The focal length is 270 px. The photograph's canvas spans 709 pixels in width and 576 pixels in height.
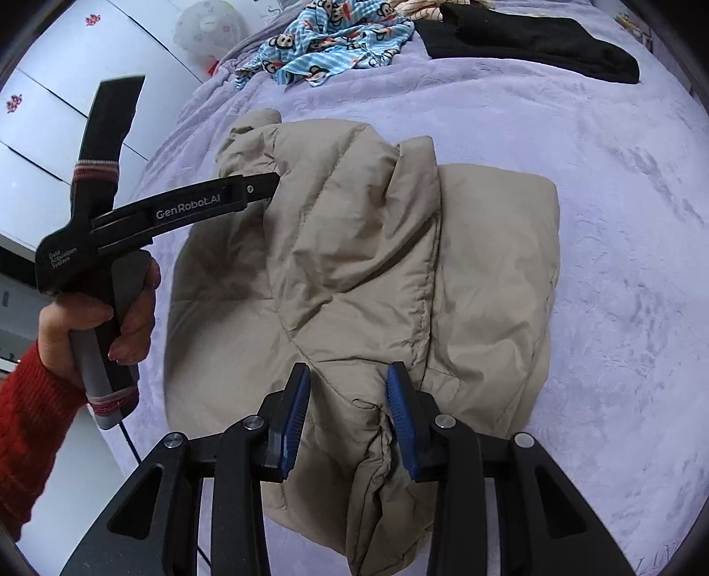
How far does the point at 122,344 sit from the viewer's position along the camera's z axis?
0.392 feet

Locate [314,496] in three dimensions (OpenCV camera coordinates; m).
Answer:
(-0.016, 0.100, 0.116)

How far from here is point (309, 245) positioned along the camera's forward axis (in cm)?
13.2

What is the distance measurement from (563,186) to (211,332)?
0.328 m

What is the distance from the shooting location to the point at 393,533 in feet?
0.331

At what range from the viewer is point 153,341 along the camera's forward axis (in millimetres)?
349

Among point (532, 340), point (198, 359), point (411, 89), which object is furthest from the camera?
point (411, 89)

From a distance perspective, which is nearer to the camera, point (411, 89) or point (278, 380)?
point (278, 380)

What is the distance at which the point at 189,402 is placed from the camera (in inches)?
6.16

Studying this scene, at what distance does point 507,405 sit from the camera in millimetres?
108

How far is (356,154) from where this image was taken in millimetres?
131

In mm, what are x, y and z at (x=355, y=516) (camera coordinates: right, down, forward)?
(5, 110, 110)

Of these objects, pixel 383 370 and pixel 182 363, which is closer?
pixel 383 370

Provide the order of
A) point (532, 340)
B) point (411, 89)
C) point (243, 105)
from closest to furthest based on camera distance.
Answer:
point (532, 340) → point (411, 89) → point (243, 105)

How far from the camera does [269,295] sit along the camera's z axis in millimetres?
155

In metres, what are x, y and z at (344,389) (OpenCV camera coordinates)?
(-0.001, 0.041, 0.125)

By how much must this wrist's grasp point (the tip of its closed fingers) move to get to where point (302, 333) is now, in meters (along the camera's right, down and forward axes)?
(-0.023, -0.021, 0.010)

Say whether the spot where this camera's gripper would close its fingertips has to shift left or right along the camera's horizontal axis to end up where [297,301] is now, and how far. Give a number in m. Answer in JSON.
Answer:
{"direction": "left", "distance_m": 0.026}

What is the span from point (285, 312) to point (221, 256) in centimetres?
6.9

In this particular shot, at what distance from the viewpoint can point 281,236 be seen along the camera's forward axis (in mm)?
150

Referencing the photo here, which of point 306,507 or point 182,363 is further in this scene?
point 182,363

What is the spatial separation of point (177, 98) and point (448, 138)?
189.7 cm

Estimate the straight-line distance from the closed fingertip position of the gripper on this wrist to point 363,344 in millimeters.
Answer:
18

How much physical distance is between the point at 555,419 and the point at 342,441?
0.146m

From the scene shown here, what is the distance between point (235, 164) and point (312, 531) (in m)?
0.273

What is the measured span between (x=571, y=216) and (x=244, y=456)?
28.6cm

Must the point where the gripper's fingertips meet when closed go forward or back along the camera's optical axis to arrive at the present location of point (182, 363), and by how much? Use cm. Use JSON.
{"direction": "forward", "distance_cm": 3.4}
